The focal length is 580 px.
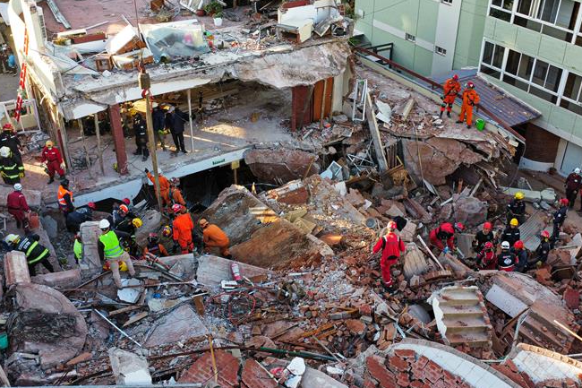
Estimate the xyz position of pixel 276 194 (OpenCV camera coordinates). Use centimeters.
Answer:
(-36, 2, 1462)

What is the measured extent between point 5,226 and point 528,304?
10.9 meters

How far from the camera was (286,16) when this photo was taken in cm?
1663

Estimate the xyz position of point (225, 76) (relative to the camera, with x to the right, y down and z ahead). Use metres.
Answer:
(-1.76, -3.15, 15.68)

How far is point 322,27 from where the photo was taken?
16845 millimetres

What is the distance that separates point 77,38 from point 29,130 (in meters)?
3.68

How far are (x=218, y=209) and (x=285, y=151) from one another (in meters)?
3.52

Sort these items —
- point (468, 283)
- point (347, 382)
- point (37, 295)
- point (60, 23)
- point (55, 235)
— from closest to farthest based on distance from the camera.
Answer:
point (347, 382) → point (37, 295) → point (468, 283) → point (55, 235) → point (60, 23)

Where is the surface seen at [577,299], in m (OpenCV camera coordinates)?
(5.79, 2.14, 11.47)

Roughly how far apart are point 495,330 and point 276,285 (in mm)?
4186

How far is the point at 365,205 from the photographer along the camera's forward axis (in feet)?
50.5

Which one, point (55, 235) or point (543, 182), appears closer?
point (55, 235)

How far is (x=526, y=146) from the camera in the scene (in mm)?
21112

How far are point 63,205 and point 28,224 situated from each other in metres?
0.82

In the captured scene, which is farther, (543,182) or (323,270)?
(543,182)

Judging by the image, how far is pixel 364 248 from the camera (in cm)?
1250

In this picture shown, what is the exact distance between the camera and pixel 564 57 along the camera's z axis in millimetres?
18465

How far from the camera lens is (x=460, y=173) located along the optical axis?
59.1ft

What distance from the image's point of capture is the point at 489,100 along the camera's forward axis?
19907mm

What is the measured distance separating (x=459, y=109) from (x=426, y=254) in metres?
7.75

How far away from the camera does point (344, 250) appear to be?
12.8 m

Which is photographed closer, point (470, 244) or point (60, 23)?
point (470, 244)

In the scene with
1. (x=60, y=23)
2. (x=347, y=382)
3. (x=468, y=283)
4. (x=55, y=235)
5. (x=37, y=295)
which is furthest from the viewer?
(x=60, y=23)
